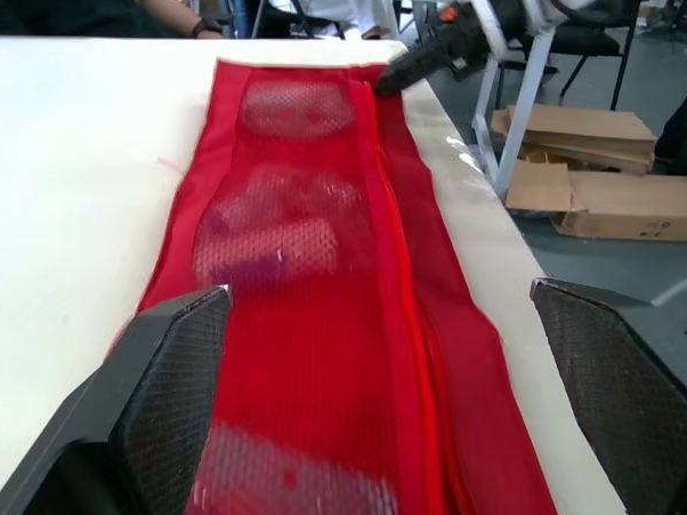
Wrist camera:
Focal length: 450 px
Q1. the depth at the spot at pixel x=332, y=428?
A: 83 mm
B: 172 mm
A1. B

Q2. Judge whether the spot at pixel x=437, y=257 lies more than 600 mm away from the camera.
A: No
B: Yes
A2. A

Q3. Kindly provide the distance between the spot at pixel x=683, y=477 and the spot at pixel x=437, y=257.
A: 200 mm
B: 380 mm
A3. A

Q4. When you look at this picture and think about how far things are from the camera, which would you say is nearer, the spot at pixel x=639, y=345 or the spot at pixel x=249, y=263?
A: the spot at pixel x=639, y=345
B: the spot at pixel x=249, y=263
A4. A

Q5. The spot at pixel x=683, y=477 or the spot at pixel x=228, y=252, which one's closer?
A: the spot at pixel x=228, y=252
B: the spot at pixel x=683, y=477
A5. B

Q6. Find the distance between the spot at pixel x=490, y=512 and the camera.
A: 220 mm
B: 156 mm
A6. B

